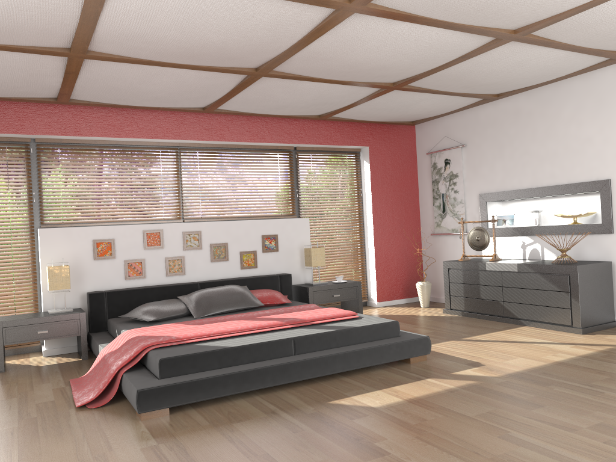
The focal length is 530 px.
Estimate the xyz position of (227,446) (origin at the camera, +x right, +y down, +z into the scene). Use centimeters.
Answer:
(-40, 106, 263)

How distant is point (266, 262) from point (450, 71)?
2864 millimetres

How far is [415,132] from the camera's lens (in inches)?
289

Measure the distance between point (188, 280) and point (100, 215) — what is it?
44.2 inches

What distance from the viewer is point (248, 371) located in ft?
11.0

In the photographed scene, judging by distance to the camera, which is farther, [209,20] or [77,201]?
[77,201]

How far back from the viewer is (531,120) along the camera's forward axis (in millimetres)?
5709

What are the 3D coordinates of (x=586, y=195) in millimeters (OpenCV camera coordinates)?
(2856, -367, 5464)

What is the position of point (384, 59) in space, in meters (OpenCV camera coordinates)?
(0.58, -1.31, 4.09)

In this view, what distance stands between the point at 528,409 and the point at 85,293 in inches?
161

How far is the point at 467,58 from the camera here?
4299 millimetres

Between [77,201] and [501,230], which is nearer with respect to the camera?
[77,201]

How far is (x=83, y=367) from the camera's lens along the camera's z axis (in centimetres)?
448

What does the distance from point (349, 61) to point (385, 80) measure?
883 millimetres

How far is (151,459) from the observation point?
252cm

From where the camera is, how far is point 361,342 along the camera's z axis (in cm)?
396

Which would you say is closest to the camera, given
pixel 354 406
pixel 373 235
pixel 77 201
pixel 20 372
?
pixel 354 406

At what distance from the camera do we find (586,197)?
5471mm

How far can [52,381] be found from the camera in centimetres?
406

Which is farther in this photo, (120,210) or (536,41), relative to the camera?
(120,210)

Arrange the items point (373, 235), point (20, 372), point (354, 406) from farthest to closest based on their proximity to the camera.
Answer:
point (373, 235), point (20, 372), point (354, 406)

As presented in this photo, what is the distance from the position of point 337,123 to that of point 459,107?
1.50m

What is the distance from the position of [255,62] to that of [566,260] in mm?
3661
